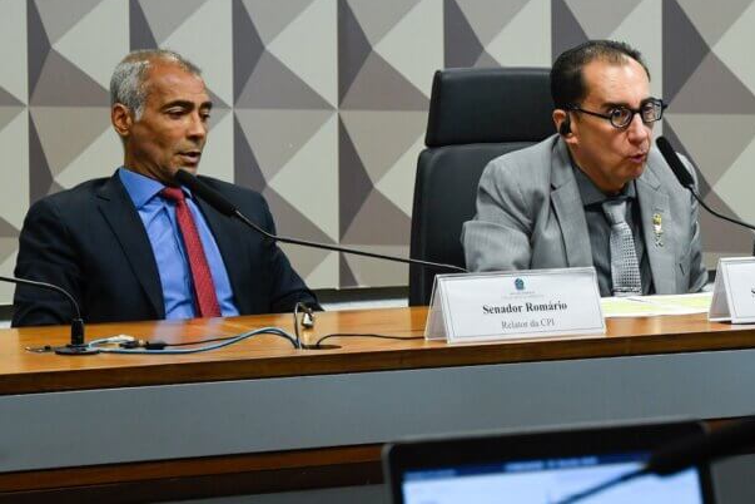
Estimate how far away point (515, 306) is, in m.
3.832
